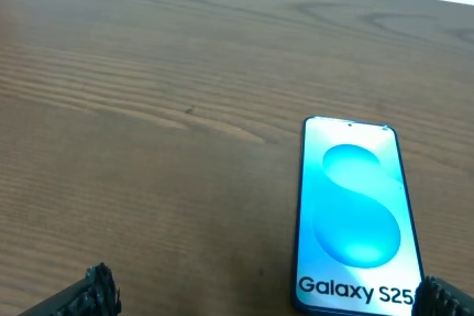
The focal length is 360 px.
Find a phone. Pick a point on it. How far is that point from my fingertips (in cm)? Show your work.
Where the fingertips would meet: at (262, 297), depth ≈ 9.5 cm
Phone: at (359, 273), depth ≈ 20.0 cm
Ahead = object depth − fingertip depth = 20.0 − 9.5 = 10.5 cm
Right of the fingertips ≈ 5.3 cm
Down from the fingertips ≈ 2.4 cm
Straight-line distance = √(ahead² + right² + down²) = √(10.5² + 5.3² + 2.4²) = 12.0 cm
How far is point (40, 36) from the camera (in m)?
0.353
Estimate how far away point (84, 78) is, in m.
0.312
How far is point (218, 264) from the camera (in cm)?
20.7
